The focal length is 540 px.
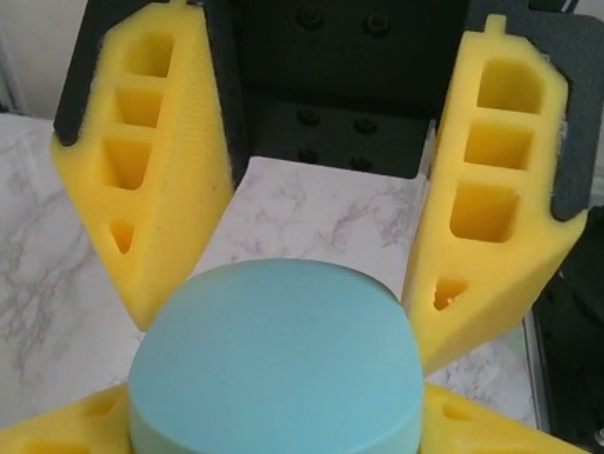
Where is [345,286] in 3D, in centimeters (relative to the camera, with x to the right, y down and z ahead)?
(0.7, 0.9, 8.3)

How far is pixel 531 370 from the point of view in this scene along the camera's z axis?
1.585 ft

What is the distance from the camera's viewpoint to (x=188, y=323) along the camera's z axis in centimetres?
7.4

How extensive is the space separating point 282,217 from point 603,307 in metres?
0.333

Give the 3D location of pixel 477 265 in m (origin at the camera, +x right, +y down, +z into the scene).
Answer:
(0.028, 0.006, 0.088)

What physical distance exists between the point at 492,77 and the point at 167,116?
0.061 meters

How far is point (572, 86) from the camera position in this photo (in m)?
0.096

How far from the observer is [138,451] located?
0.062 m

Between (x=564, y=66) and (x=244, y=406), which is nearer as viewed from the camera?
(x=244, y=406)

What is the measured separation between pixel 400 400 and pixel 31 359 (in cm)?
47.5

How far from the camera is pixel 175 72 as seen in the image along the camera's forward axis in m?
0.106

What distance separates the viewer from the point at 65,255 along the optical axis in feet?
1.809

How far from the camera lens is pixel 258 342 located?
0.069 metres

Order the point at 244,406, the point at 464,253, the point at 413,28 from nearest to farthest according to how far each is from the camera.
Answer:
1. the point at 244,406
2. the point at 464,253
3. the point at 413,28

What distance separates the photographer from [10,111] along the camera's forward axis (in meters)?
0.807

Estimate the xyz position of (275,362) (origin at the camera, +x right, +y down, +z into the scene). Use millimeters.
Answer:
(-3, 17, 66)

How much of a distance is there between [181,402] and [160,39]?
78 millimetres

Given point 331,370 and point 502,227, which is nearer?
point 331,370

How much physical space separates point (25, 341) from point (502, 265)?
48.4 cm

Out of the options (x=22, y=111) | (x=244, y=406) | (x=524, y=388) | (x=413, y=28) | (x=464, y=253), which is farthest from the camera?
(x=22, y=111)

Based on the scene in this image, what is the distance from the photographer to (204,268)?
54.8cm

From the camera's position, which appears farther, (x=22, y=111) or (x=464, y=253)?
(x=22, y=111)

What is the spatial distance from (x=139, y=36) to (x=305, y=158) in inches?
2.66
